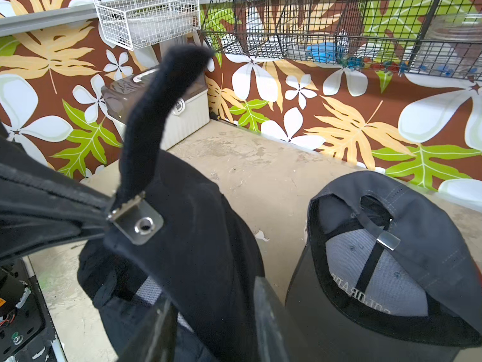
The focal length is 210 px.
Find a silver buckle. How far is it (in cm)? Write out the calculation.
Location: (138, 220)
Edges: (124, 203), (149, 239)
Apparent span = sqrt((149 - 124)**2 + (239 - 203)**2) = 44 px
Real span ~ 1.7 cm
Depth = focal length * real span / apparent span = 210 * 1.7 / 44 = 8.1 cm
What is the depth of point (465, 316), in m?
0.22
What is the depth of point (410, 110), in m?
0.48
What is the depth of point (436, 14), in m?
0.38
